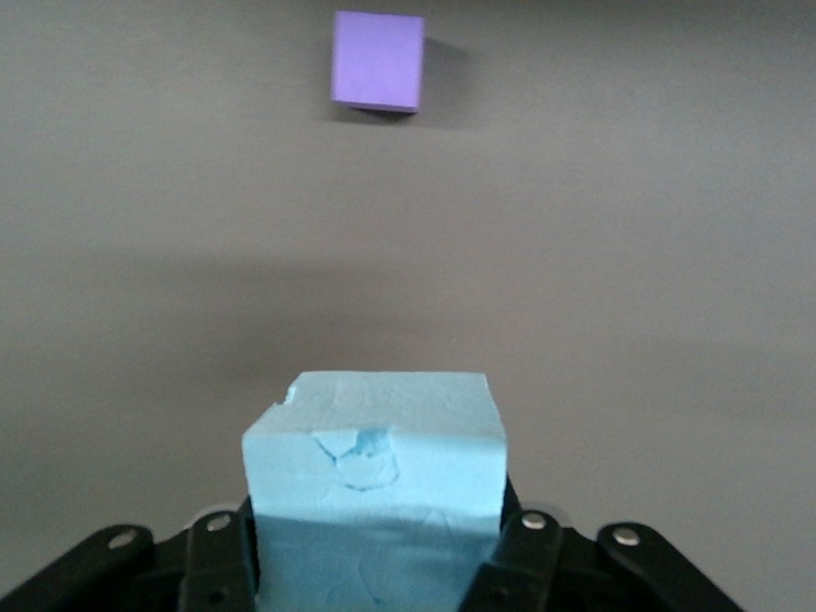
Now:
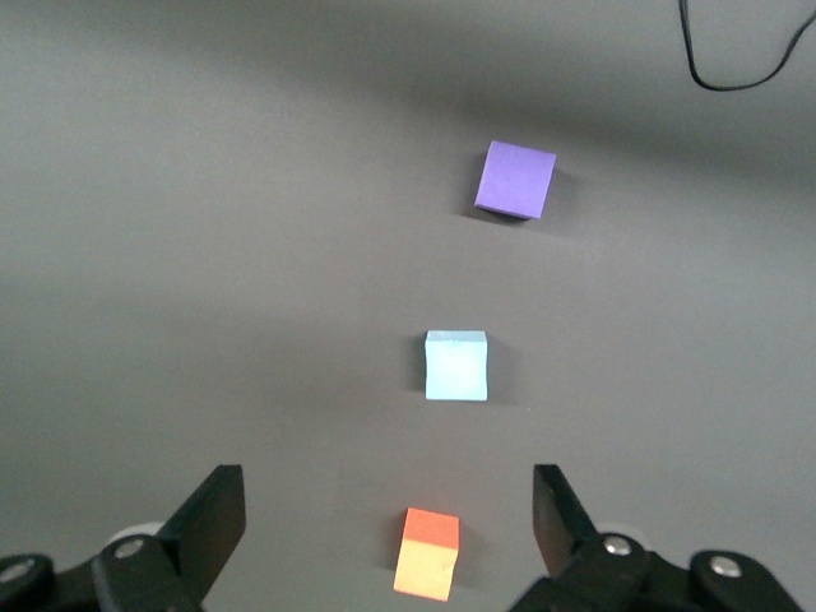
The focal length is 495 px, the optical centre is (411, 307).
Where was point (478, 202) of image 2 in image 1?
[337, 97]
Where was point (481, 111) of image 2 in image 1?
out of view
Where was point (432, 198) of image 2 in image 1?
[295, 104]
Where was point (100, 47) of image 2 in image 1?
out of view
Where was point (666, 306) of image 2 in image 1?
[595, 197]
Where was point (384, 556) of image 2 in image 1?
hidden
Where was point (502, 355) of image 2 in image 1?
[413, 282]
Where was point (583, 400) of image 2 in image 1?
[513, 321]
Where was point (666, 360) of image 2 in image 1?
[602, 260]
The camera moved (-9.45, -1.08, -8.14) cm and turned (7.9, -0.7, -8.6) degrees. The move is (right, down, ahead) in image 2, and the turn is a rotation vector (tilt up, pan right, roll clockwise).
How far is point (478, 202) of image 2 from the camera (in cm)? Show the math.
Match in image 1: (337, 97)
Lens distortion: small
Corrected for the turn = (337, 97) rotated by (-7.9, 0.7, 8.6) degrees = (372, 166)
Shift in x = 372 - 478 = -106 px
Pixels from centre = 372 - 411 = -39 px
Depth = (focal length × move right - pixels from centre × move ahead) / shift = (495 × (-9.45) - (-39) × (-8.14)) / (-106) = (-4677.75 - 317.46) / (-106) = -4995.21 / (-106) = 47.1 cm
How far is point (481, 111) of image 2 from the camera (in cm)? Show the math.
Match in image 1: out of view, so can't triangulate
Depth ≈ 50.6 cm
